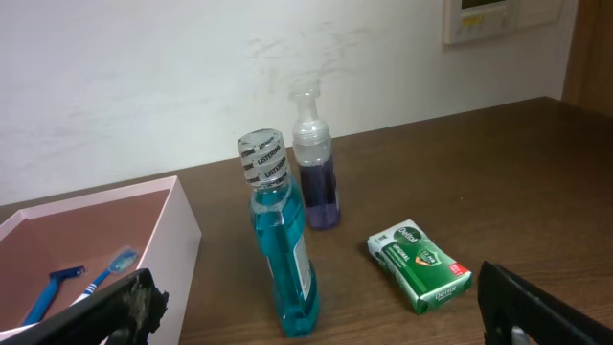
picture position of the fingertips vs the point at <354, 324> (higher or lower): higher
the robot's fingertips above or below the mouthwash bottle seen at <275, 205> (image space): below
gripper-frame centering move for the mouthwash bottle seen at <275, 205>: 20 millimeters to the left; 38 millimeters down
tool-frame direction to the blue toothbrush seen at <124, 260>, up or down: down
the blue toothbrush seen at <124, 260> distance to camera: 389 millimeters
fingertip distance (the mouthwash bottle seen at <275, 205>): 120 millimeters
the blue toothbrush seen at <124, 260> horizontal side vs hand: left
